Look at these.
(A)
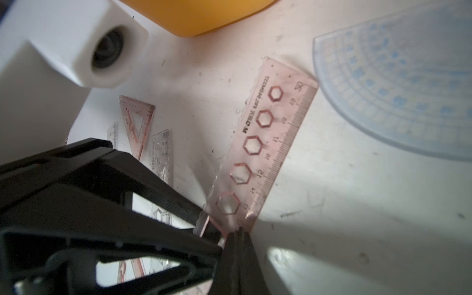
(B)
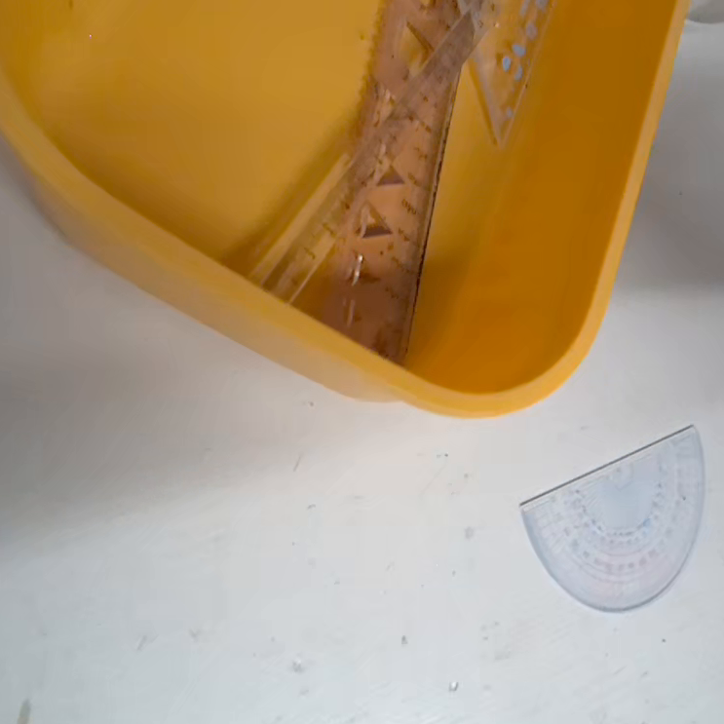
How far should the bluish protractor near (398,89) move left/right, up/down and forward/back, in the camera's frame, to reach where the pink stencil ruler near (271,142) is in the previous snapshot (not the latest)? left: 1.8 inches / down: 0.8 inches / forward: 1.1 inches
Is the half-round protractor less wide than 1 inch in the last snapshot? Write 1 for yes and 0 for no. 0
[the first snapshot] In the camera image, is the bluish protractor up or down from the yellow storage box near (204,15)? down
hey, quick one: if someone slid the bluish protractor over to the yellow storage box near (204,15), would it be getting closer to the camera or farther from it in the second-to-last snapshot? farther
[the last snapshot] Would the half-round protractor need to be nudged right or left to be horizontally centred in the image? left
